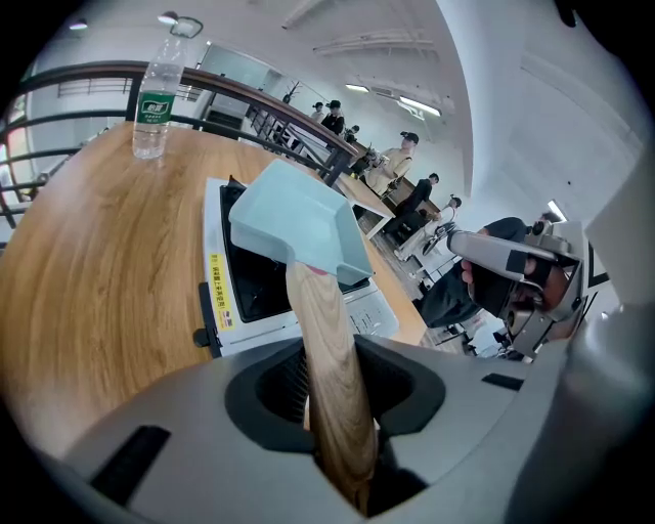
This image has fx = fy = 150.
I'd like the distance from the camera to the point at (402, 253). Somewhere near 3331 mm.
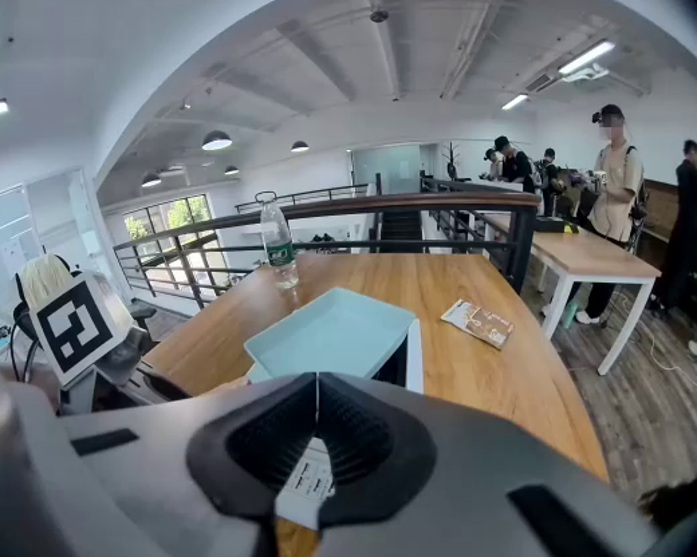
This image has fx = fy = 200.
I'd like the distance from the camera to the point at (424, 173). Somewhere near 5258 mm.
